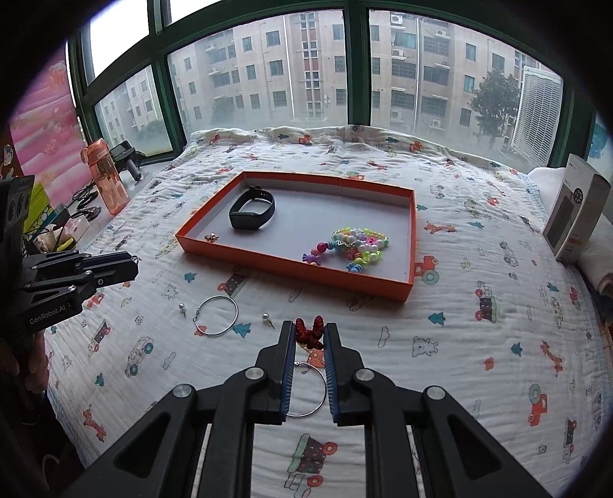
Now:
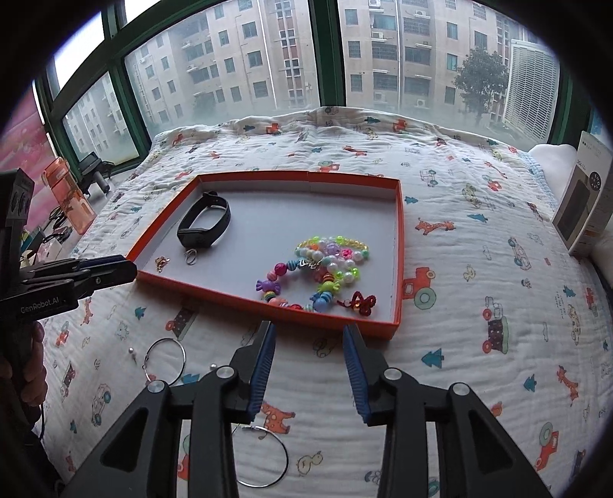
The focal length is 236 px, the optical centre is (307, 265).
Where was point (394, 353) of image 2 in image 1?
[408, 312]
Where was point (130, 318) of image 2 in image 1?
[179, 281]
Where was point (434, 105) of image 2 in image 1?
[449, 126]
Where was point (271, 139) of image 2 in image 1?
[304, 149]
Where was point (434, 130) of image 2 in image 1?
[445, 151]
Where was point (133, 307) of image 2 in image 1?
[183, 273]
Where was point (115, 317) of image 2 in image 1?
[161, 281]
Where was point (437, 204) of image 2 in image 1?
[443, 212]
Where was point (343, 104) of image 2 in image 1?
[368, 123]
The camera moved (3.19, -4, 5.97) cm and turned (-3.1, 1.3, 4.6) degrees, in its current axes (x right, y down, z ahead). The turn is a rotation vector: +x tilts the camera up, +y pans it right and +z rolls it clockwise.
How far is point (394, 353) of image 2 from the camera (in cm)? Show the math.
In image 1: (408, 312)
Lens distortion: too large to triangulate
Estimated depth: about 16.2 cm
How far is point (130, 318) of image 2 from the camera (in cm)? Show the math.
In image 1: (179, 281)
Lens distortion: too large to triangulate
Estimated depth: about 20.5 cm
